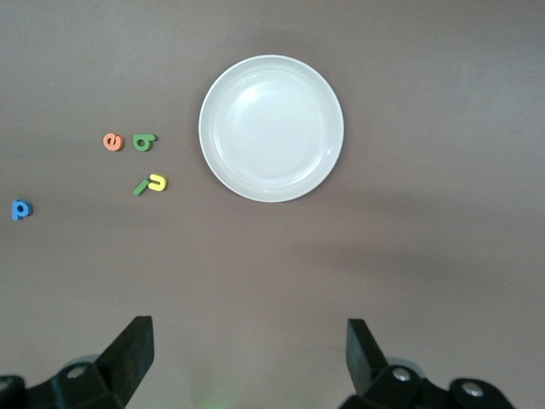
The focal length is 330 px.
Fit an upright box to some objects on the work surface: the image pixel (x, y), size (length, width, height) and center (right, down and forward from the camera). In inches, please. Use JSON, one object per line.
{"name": "white plate", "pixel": [272, 127], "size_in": [7.6, 7.6, 0.8], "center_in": [0.0, -4.0, 18.3]}

